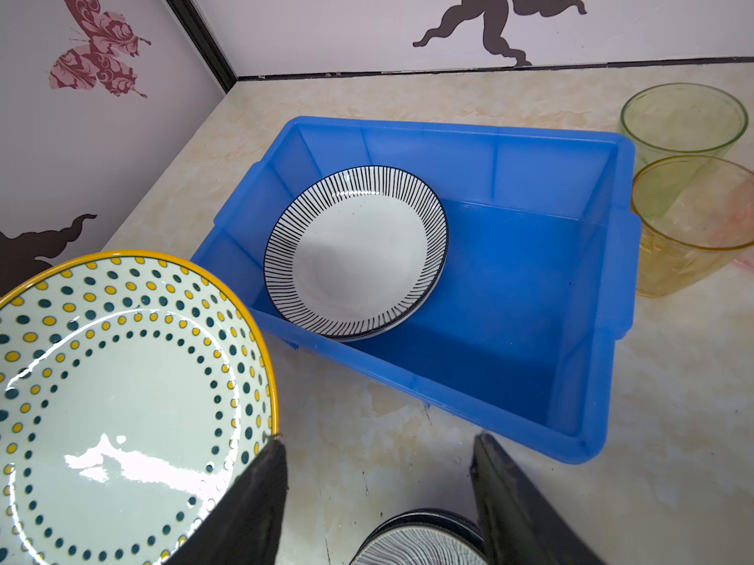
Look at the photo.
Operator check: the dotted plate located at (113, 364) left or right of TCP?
left
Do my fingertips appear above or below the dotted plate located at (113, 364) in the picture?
below
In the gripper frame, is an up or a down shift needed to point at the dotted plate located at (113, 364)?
down
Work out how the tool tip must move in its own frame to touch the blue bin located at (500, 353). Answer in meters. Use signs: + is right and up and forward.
+0.116, -0.108, +0.167
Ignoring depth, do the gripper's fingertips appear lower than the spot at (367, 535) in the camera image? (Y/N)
N
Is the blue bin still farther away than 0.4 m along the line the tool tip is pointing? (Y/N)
N
